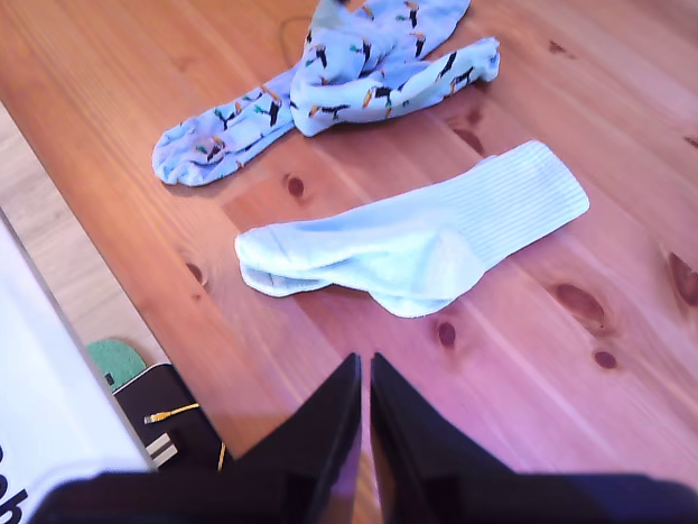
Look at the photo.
Checking: how far is the spot at pixel (x=401, y=117) from the spot at pixel (x=63, y=415)? Measure in cm.
~31.8 cm
the depth at the spot at pixel (x=63, y=415)? Measure in cm.
~29.8 cm
What's the depth of the spot at pixel (x=332, y=86) in this frame? Measure in cm.
~38.7 cm
Measure how much further back the spot at pixel (x=152, y=391) is relative to the spot at pixel (x=401, y=117). Measure in cm.
~54.2 cm
How far apart, point to point, are the spot at pixel (x=555, y=242) and the spot at pixel (x=152, y=391)? Measure in cm.
~82.7 cm
What's the range from the camera to the spot at pixel (x=555, y=242)? Measure in cm.
~36.4 cm
What distance is the spot at pixel (x=344, y=238) from the camera at? Measure in cm.
~30.5 cm
